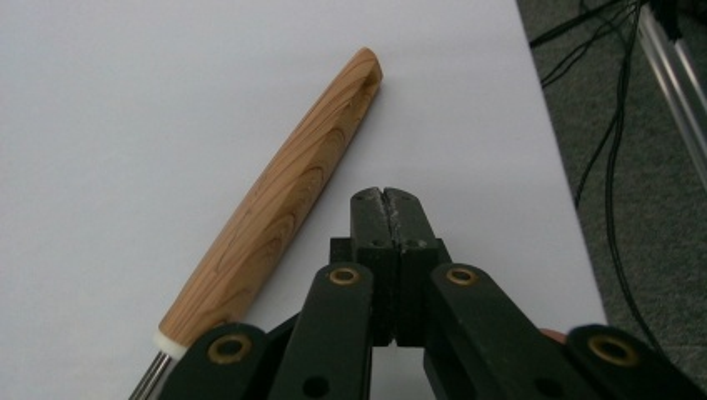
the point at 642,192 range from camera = 0.89 meters
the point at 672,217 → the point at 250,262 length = 1.08 meters
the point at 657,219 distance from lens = 0.86 meters
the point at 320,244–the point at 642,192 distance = 1.04 meters
